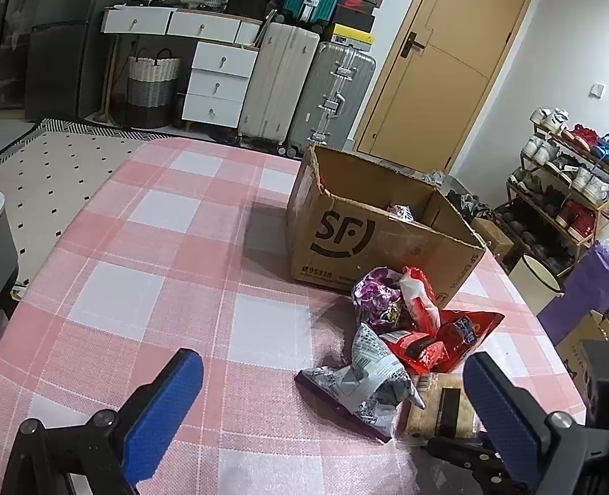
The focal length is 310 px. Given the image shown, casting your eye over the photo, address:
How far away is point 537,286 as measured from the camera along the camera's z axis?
0.976 metres

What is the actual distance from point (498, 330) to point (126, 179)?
569 millimetres

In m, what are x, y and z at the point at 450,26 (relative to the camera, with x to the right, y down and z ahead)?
(1.052, -1.706, 1.748)

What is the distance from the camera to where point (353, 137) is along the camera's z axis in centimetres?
231.0

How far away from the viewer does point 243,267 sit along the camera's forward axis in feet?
1.065

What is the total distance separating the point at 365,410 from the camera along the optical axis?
20.4 centimetres

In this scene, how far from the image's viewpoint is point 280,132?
69.04 inches

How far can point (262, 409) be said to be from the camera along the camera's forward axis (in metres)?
0.208

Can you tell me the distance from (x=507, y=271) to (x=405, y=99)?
4.806 feet

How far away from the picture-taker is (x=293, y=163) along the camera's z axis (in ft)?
1.930

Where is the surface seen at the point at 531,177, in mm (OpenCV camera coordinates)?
(1349, -446, 1495)

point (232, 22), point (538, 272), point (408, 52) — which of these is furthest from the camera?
point (408, 52)

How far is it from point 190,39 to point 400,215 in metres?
1.832

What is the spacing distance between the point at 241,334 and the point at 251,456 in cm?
10.7

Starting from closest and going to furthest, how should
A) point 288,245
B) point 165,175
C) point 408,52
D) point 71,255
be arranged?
point 71,255 < point 288,245 < point 165,175 < point 408,52

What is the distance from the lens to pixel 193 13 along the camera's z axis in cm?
124.7

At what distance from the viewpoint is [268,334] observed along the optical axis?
0.877 ft

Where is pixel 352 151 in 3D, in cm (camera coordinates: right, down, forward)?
(36.5, -75.6, 236.9)

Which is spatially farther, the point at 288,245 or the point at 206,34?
the point at 206,34

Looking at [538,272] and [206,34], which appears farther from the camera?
[206,34]

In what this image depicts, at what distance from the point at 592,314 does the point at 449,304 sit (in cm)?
118.1

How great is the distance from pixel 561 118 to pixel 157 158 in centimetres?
196.2
